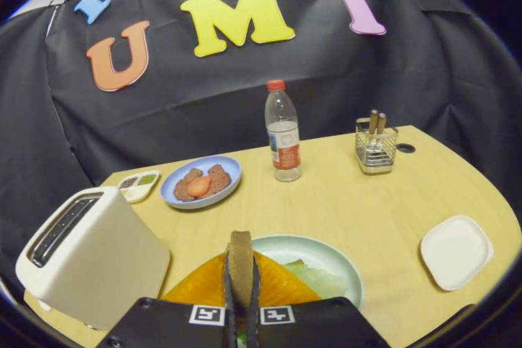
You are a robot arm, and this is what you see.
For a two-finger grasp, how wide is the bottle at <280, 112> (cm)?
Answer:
6.1 centimetres wide.
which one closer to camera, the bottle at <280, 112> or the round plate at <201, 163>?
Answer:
Should be the bottle.
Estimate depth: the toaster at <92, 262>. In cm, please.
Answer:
13.1 centimetres, roughly.
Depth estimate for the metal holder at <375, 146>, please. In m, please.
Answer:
Around 0.383 metres.
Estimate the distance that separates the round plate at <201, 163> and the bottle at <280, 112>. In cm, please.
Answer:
roughly 30.1 centimetres
